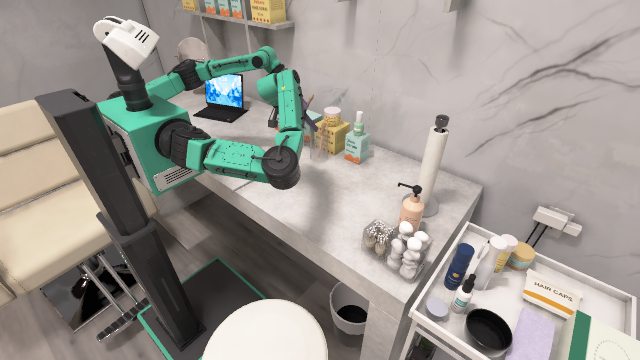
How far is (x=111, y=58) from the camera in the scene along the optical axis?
0.74m

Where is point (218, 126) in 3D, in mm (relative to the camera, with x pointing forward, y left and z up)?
(1604, 539, 284)

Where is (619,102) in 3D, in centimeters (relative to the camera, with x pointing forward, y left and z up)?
(82.5, -81.9, 21.2)

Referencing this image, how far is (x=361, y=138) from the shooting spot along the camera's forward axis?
49.01 inches

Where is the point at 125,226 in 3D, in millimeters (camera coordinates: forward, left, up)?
(859, 554, -132)

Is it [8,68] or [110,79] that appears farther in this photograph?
[110,79]

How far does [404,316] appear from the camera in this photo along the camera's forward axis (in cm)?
86.9

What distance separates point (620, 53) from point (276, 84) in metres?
0.91

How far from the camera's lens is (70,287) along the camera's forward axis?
1.70 metres

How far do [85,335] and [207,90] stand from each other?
1.42m

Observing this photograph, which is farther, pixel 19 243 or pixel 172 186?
pixel 19 243

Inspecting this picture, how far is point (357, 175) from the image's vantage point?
4.090 ft

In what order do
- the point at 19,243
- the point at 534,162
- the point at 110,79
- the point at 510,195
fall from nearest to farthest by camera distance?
the point at 534,162
the point at 510,195
the point at 19,243
the point at 110,79

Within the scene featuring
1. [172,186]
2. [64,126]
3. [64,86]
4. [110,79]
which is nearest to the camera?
[64,126]

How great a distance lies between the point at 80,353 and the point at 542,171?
2136mm

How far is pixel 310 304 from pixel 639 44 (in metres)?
1.60

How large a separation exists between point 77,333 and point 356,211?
1577 mm

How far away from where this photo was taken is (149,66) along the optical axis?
246.8 cm

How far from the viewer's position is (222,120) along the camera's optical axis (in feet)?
5.40

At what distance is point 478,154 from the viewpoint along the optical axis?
1144mm

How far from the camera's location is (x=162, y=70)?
2.56 meters

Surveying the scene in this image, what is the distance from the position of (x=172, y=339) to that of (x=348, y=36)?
1.47 metres

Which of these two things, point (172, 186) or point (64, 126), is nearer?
point (64, 126)
